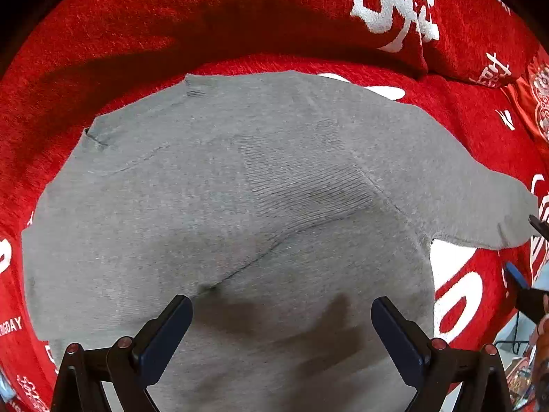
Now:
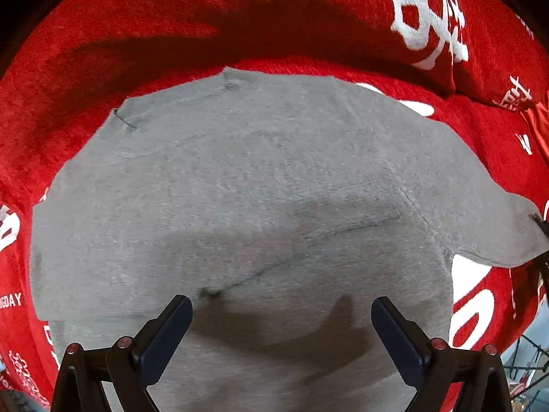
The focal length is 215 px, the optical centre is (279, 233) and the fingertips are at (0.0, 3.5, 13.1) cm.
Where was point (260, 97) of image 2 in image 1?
[221, 101]
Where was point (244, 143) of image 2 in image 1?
[206, 150]
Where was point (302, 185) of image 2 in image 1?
[263, 186]
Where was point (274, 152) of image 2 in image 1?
[235, 156]
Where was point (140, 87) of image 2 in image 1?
[108, 104]
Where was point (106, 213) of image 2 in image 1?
[88, 232]
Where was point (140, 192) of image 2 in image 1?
[115, 209]
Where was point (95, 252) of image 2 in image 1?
[82, 270]
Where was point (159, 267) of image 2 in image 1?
[138, 280]
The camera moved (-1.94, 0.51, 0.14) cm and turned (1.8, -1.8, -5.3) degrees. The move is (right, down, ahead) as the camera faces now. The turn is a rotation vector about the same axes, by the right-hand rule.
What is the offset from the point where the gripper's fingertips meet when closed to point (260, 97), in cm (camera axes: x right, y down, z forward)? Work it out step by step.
Match in image 1: (221, 101)
Lens distortion: too large to triangulate
Depth by eye: about 16.9 cm
Right of the camera: about -1.8 cm
Down from the camera: about -12.5 cm
From the fingertips = (right, down, depth) - fingertips = (-1.8, -12.5, 16.9) - (0.0, 3.5, 13.1) = (-1.8, -16.0, 3.8) cm
Would the fingertips close on that exact spot? no
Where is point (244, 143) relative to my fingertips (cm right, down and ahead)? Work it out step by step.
Match in image 1: (206, 150)
Lens distortion: too large to triangulate
Depth by eye: about 16.0 cm
Right of the camera: about -2.8 cm
Down from the camera: about -7.2 cm
From the fingertips = (right, down, depth) - fingertips = (-2.8, -7.2, 16.0) - (0.0, 3.5, 13.1) = (-2.8, -10.7, 2.9) cm
Would the fingertips close on that exact spot? no
